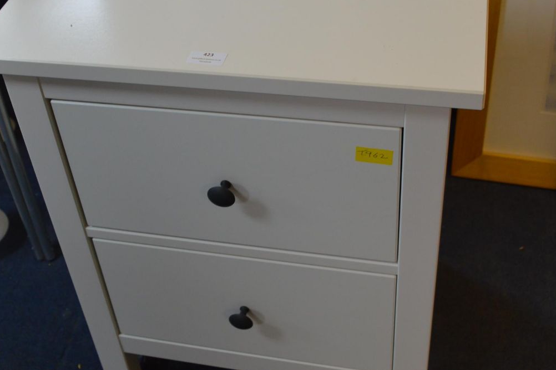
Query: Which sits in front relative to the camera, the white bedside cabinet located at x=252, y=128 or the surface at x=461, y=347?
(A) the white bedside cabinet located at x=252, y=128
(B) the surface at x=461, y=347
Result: A
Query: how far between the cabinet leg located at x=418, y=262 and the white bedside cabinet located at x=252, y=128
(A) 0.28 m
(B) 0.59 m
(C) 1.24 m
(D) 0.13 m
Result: A
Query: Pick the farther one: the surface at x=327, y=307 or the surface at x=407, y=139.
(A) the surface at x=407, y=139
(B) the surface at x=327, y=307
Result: B
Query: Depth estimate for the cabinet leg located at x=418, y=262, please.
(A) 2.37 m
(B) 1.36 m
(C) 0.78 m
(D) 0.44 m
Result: B
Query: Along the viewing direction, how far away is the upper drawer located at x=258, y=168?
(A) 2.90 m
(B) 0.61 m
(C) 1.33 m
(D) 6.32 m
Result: C
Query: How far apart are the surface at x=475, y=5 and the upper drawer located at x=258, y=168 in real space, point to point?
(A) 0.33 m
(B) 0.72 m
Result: A
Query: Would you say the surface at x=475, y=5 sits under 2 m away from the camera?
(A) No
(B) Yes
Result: B
